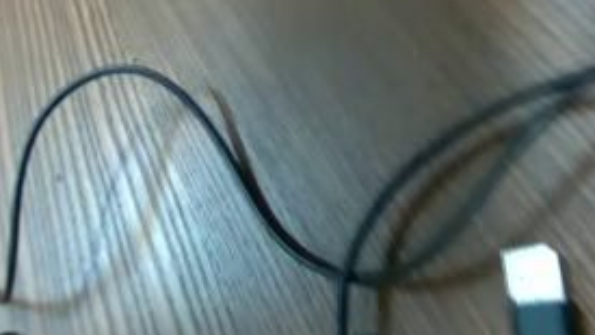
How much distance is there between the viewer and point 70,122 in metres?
0.308

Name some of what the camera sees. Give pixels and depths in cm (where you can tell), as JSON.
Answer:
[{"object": "black cord", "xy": [349, 277]}, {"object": "silvery-tipped plug", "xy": [535, 297], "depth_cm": 18.5}]

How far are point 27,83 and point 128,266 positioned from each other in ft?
0.406

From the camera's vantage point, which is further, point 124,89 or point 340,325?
point 124,89

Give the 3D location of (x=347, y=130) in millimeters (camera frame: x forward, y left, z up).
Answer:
(228, -15, 12)

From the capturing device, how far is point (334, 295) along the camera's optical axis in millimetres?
220

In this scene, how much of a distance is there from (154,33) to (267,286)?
0.121 meters

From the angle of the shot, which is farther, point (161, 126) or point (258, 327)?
point (161, 126)

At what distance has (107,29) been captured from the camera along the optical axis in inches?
12.09

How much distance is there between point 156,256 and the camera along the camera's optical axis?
0.858 ft

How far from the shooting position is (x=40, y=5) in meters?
0.342

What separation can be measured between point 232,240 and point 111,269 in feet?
0.196

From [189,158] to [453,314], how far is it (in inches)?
4.40

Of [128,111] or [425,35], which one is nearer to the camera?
[425,35]

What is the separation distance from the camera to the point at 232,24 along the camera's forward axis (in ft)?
0.870

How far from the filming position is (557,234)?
190 mm

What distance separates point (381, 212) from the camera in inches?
8.52

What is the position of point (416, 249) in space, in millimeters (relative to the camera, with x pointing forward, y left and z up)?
(209, -33, -23)
